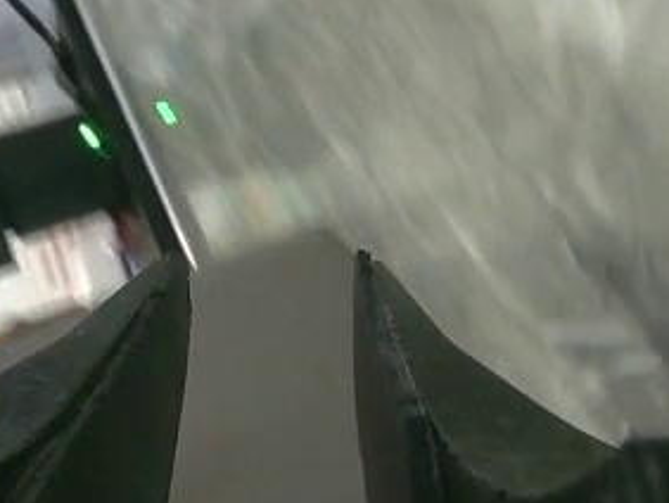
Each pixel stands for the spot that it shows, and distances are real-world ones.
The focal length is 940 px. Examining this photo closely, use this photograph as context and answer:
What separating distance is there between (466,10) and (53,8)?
18.25 inches

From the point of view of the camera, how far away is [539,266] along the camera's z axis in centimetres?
16.4

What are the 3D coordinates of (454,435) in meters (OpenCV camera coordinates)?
(0.010, 0.015, 0.080)

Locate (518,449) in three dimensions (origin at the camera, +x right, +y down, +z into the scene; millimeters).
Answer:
(15, 16, 77)

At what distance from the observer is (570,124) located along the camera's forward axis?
0.14m

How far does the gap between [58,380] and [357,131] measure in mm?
133

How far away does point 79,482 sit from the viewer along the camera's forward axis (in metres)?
0.09

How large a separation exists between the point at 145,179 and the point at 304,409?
256 millimetres

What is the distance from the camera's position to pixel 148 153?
471 millimetres

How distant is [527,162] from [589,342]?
32mm

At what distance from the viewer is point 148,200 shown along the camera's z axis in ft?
1.56

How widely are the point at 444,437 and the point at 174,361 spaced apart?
0.224 feet

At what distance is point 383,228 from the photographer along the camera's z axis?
22.2cm

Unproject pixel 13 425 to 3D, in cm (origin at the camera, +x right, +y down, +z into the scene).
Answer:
(-2.8, 1.5, 8.2)

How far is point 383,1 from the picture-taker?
0.18m

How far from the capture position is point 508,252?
0.564ft

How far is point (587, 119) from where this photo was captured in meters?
0.14
